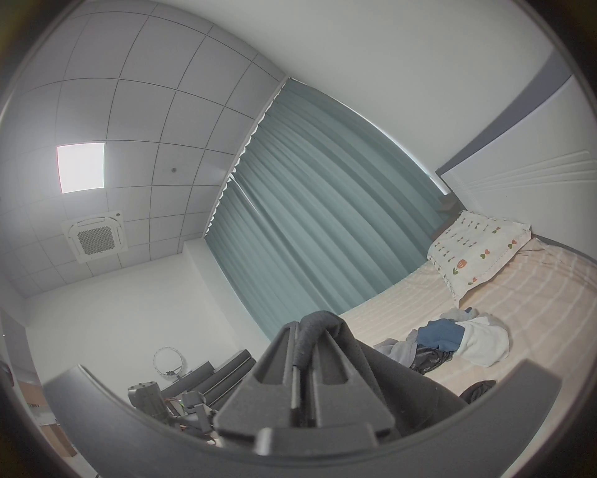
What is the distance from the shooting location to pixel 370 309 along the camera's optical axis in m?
1.107

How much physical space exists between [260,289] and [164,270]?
205.8 centimetres

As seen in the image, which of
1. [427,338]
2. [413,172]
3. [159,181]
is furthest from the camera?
[159,181]

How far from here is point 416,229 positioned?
4.161ft

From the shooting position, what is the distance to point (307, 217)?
1.841 metres

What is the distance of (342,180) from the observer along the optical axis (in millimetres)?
1547

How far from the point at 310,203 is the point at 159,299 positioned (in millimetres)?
3072

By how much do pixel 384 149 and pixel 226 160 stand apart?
211.7 cm

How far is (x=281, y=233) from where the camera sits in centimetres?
208.6

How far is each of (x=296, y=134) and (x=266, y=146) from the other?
0.468 m

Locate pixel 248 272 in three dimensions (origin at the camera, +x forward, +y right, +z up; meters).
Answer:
(2.610, -0.822, -0.560)

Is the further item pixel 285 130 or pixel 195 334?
pixel 195 334

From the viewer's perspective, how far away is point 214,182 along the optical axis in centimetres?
234.1

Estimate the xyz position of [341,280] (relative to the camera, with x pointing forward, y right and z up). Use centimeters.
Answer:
(175.6, 49.7, -46.2)

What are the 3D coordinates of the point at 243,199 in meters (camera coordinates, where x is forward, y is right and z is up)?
(2.354, -0.829, 0.600)

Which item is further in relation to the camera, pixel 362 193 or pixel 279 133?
pixel 279 133

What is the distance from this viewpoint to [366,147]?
4.468ft

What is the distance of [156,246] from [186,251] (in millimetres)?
629

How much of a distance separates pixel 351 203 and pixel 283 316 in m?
1.925

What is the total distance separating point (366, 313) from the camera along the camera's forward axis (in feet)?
3.621

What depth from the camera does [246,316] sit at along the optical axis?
2765 millimetres

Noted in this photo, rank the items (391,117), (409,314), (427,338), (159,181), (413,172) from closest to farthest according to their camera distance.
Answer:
(427,338) → (409,314) → (391,117) → (413,172) → (159,181)

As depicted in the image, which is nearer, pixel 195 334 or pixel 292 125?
pixel 292 125
